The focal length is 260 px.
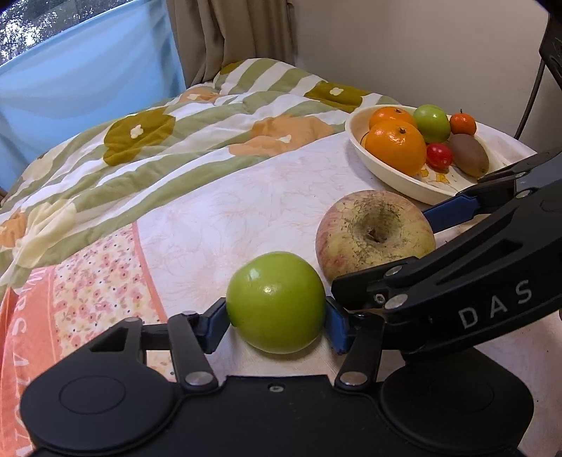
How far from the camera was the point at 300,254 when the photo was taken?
0.20 meters

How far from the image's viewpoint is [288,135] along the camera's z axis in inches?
25.71

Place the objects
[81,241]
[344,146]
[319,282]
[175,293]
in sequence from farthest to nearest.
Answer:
1. [81,241]
2. [344,146]
3. [175,293]
4. [319,282]

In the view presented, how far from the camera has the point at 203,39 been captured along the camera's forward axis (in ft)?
2.83

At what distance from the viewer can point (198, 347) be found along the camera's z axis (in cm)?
8.0

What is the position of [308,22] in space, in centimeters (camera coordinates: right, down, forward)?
(15.9, -113.2, 97.5)

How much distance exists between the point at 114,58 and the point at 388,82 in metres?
1.28

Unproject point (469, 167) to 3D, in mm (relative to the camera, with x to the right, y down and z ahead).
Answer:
(216, -85, 226)

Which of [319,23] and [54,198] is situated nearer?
[54,198]

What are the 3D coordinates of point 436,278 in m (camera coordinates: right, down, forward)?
(0.049, 0.011, 0.070)

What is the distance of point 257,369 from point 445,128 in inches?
12.96

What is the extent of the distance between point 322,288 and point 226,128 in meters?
0.66

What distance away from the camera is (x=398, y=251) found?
0.12m

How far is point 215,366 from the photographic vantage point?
14.6cm

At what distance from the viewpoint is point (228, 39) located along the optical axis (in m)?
0.87

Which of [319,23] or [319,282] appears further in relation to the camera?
[319,23]

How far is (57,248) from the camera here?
0.47 meters

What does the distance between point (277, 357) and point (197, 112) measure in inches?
29.36

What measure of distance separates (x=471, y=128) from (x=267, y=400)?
0.36 metres

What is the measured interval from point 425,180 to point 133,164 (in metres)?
0.68

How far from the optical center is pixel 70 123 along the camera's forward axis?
0.88 m

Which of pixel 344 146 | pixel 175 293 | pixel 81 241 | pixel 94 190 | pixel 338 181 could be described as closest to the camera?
pixel 175 293

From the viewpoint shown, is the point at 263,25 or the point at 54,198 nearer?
the point at 54,198
